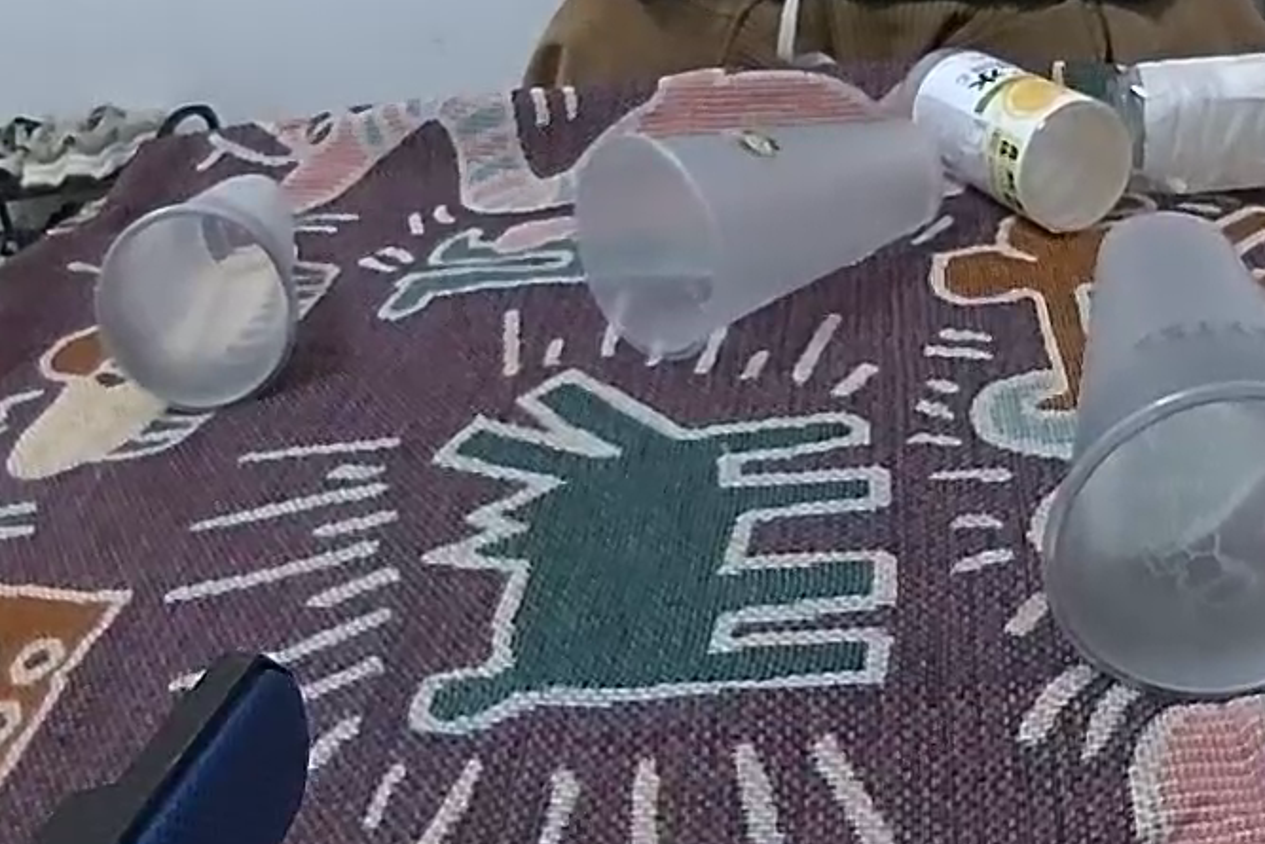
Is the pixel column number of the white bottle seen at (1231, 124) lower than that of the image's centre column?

no

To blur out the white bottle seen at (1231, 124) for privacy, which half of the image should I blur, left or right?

right

